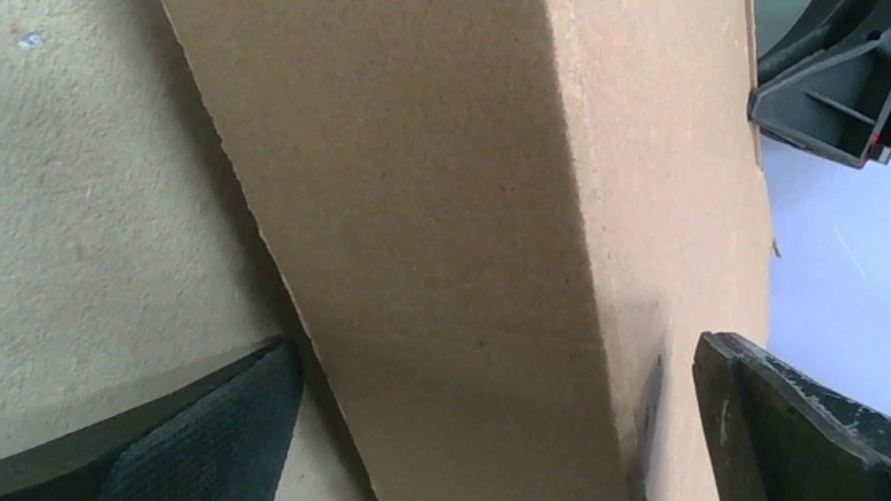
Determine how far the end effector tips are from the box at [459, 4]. 81 millimetres
